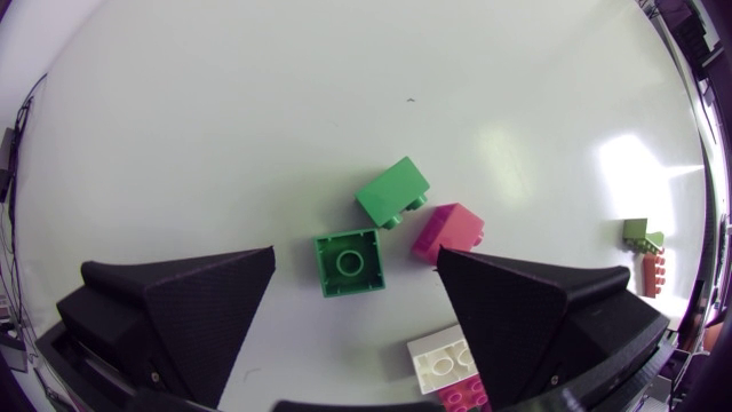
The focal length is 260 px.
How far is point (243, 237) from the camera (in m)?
0.147
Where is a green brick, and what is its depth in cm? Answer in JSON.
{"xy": [347, 250], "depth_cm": 12.9}
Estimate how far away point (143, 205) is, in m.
0.151
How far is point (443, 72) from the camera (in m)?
0.158
